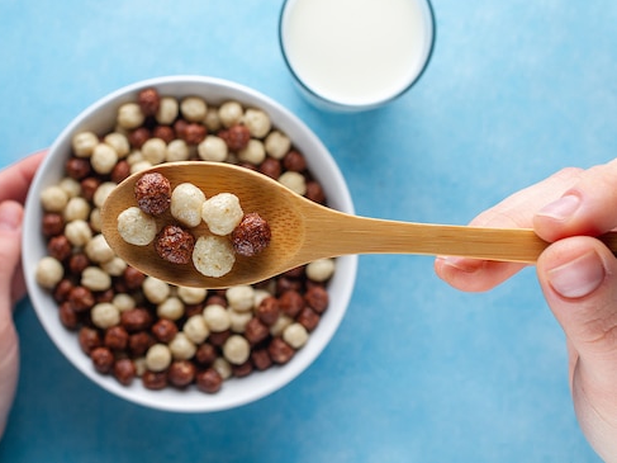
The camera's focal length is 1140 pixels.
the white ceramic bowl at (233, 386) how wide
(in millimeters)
~151 mm

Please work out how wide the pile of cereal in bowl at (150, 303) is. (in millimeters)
~140 mm

